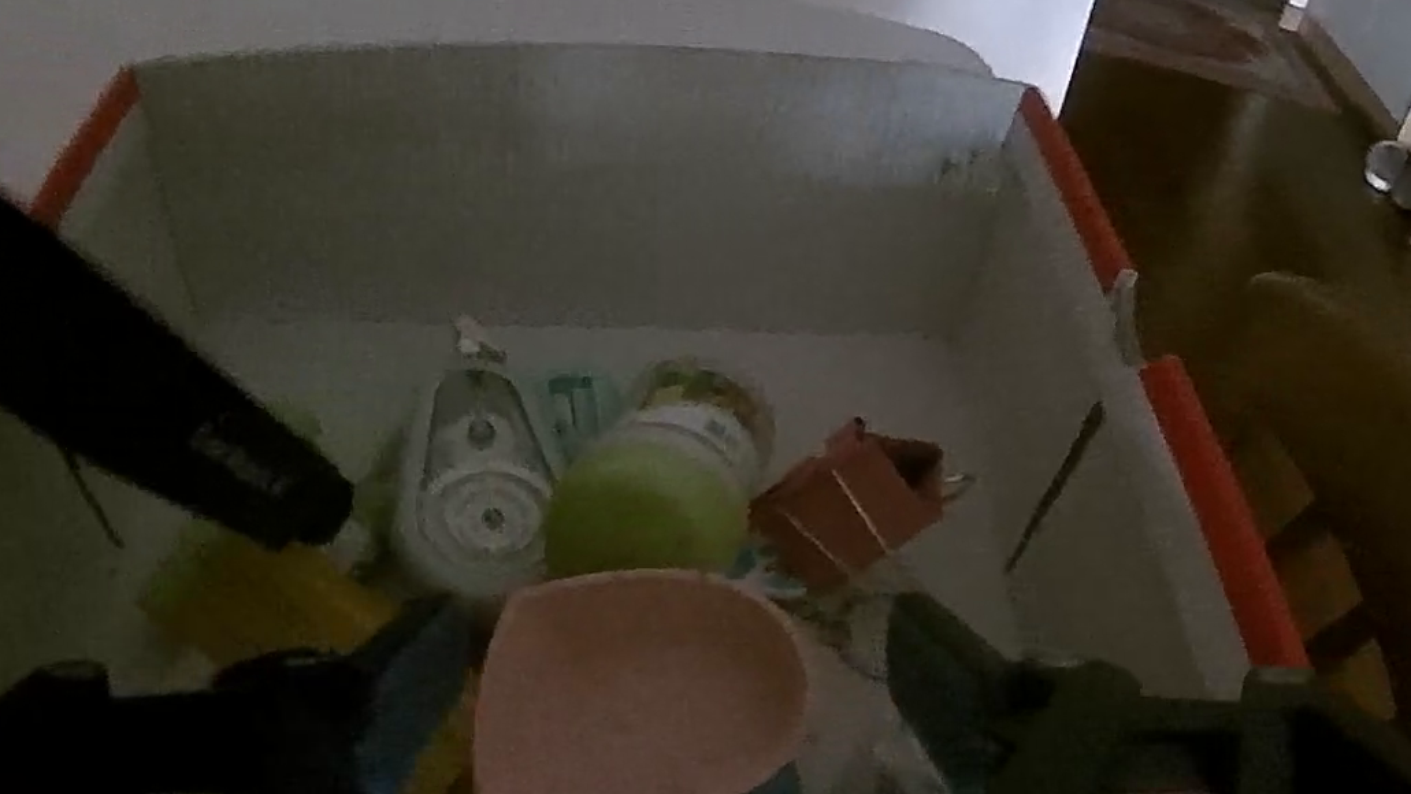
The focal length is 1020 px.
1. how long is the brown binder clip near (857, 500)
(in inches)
1.9 inches, roughly.
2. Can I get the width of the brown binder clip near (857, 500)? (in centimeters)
Something like 3.1 centimeters.
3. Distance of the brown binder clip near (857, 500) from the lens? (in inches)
Its depth is about 9.8 inches.
